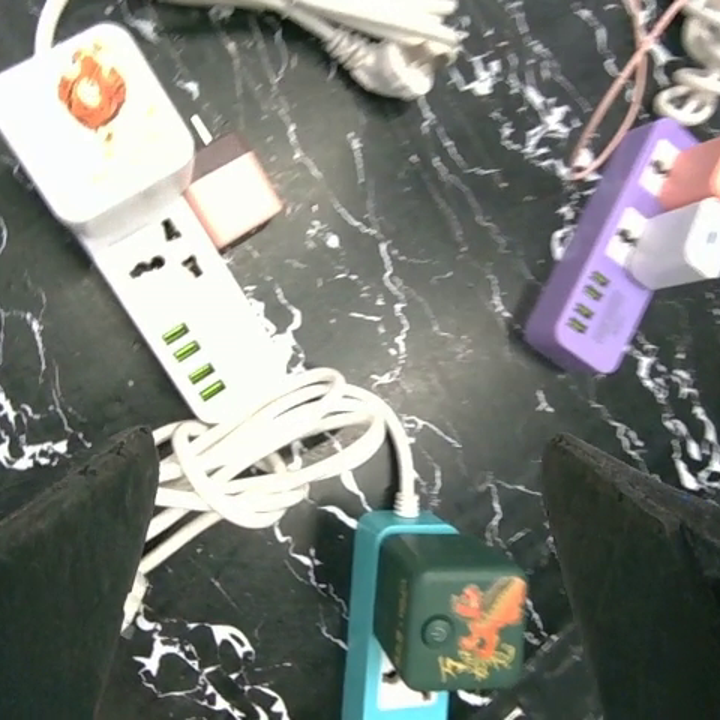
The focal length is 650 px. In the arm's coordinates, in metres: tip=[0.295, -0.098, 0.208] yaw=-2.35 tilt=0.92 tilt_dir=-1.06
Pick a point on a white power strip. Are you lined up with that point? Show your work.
White power strip: pixel (80, 108)
Spot straight below the gripper: (228, 400)
Gap right in the image ≈ -0.063 m
Gap up in the image ≈ 0.106 m
Image right, in the arm's axes = (cos(yaw), sin(yaw)) = (cos(-2.35), sin(-2.35)) = (-0.703, -0.711)
Image up, in the arm's axes = (-sin(yaw), cos(yaw)) = (0.711, -0.703)
Move = gap right · image right + gap up · image up = -0.063 · (-0.703, -0.711) + 0.106 · (0.711, -0.703) = (0.120, -0.030) m
Target = tip + move = (0.295, -0.098) + (0.120, -0.030) = (0.415, -0.128) m
Distance to move = √(0.120² + (-0.030)²) = 0.124 m
Lined up (within 0.02 m)? 0.124 ≥ 0.02, so no
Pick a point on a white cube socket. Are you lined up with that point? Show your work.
White cube socket: pixel (684, 248)
Spot straight below the gripper: (228, 400)
Gap right in the image ≈ 0.232 m
Gap up in the image ≈ 0.080 m
Image right, in the arm's axes = (cos(yaw), sin(yaw)) = (cos(-2.35), sin(-2.35)) = (-0.703, -0.711)
Image up, in the arm's axes = (-sin(yaw), cos(yaw)) = (0.711, -0.703)
Move = gap right · image right + gap up · image up = 0.232 · (-0.703, -0.711) + 0.080 · (0.711, -0.703) = (-0.106, -0.221) m
Target = tip + move = (0.295, -0.098) + (-0.106, -0.221) = (0.189, -0.319) m
Distance to move = √((-0.106)² + (-0.221)²) = 0.245 m
Lined up (within 0.02 m)? 0.245 ≥ 0.02, so no
